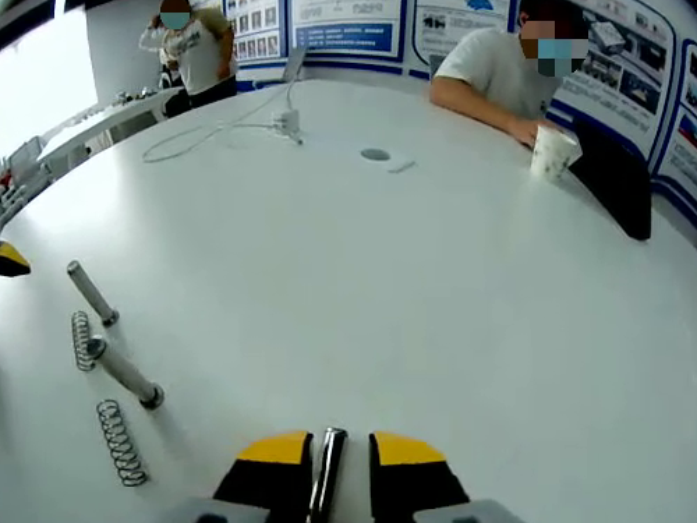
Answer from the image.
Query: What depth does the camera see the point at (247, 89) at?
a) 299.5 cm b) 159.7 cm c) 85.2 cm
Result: a
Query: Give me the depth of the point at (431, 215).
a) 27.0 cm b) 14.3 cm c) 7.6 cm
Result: a
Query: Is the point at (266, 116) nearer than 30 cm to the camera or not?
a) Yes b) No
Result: b
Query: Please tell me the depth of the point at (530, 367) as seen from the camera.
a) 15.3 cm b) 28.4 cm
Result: a
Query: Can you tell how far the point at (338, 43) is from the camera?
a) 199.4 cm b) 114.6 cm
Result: a
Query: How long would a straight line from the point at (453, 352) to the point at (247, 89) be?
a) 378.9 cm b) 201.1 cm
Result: a
